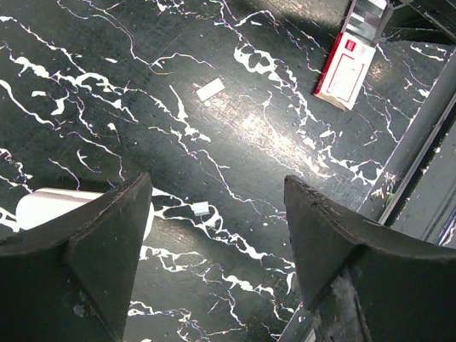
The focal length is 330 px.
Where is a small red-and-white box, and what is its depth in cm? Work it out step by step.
Position in the image: (350, 60)
Edge pixels: (331, 104), (358, 39)
Span in the image = sqrt((358 - 331)^2 + (104 - 39)^2) = 70 px
Actual span: about 6.9 cm
Depth = focal length * actual span / span in the image = 330 * 6.9 / 70 = 32.5 cm
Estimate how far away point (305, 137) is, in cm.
33.6
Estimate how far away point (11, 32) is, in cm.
28.2
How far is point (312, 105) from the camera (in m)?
0.34
